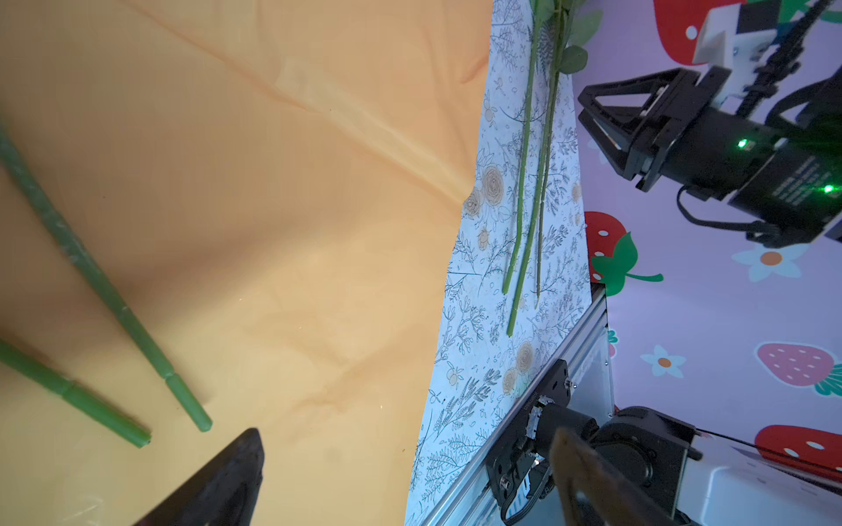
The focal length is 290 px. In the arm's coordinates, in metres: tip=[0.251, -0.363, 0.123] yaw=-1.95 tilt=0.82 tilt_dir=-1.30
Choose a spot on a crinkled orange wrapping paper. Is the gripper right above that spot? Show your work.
Crinkled orange wrapping paper: at (247, 145)
Going straight down, the gripper lands at: (286, 365)
Offset right in the image ~ -0.022 m
Offset up in the image ~ 0.116 m
Image right, in the arm's axes = (cos(yaw), sin(yaw)) = (cos(-1.95), sin(-1.95)) = (-0.370, -0.929)
Image up, in the arm's axes = (-sin(yaw), cos(yaw)) = (0.929, -0.370)
Move = offset right * image right + offset up * image up = -0.022 * (-0.370, -0.929) + 0.116 * (0.929, -0.370) = (0.116, -0.022) m
Goal = tip + move = (0.251, -0.363) + (0.116, -0.022) = (0.367, -0.385) m
Length of the move = sqrt(0.116**2 + (-0.022)**2) = 0.118 m
Lined up (within 0.02 m)? 0.118 >= 0.02, so no
